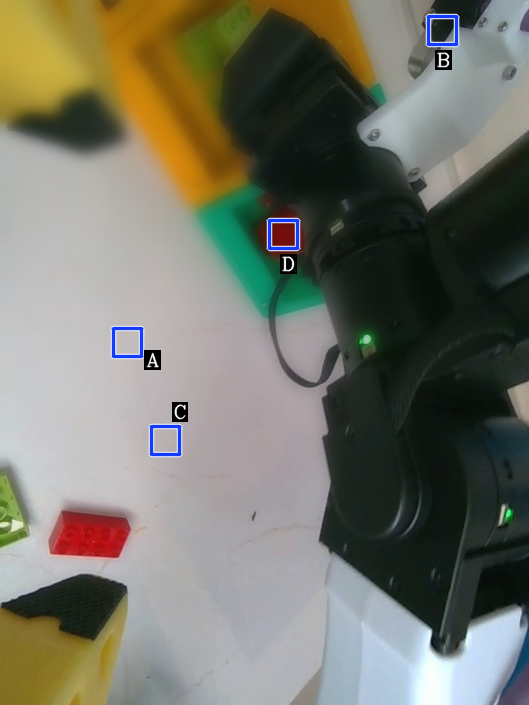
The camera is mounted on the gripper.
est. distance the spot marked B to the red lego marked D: 8.6 inches.
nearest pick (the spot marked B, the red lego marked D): The spot marked B.
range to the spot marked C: 16.8 inches.
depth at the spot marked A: 15.0 inches.
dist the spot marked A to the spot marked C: 4.2 inches.
